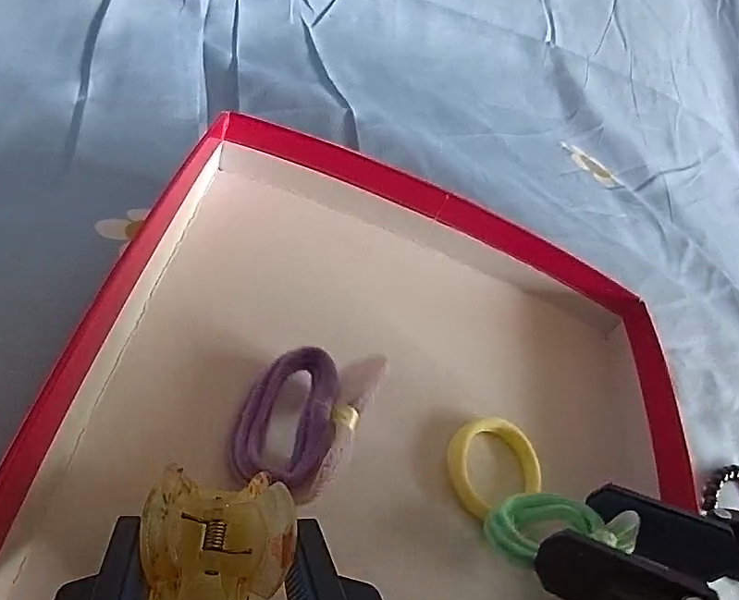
In camera coordinates, pixel (346,6) has a depth of 13.6 inches.
Between pixel (509,79) and pixel (705,377), the one lying at greater depth is pixel (509,79).
Pixel (203,592) has a depth from the camera of 3.9 inches.
Looking through the camera, pixel (2,358) is about 5.4 inches away.
Straight-line distance, pixel (705,377) to pixel (509,79): 9.5 inches.
The segment joining pixel (583,491) and pixel (2,358) has a length of 7.9 inches.
